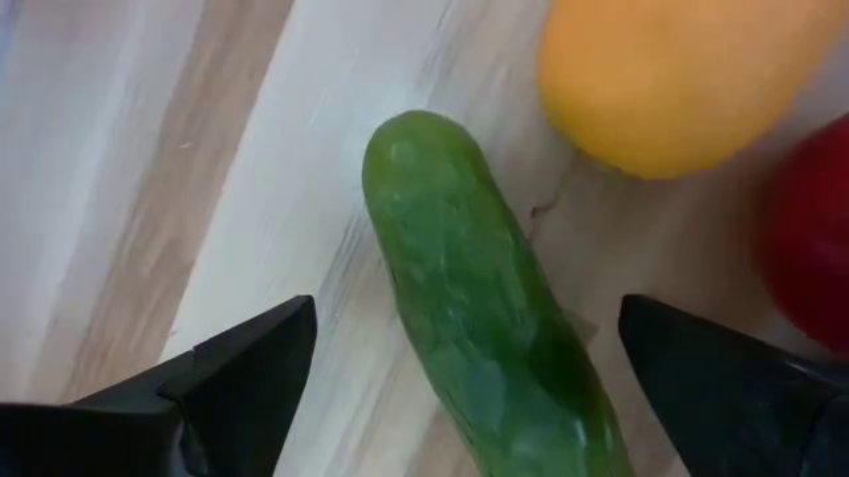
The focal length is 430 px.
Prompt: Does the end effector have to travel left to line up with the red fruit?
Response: no

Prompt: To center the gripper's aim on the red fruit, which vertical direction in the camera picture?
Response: up

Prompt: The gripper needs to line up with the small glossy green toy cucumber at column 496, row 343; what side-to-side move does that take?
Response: right: 7 mm

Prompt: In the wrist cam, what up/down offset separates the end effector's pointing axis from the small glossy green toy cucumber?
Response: down: 5 mm

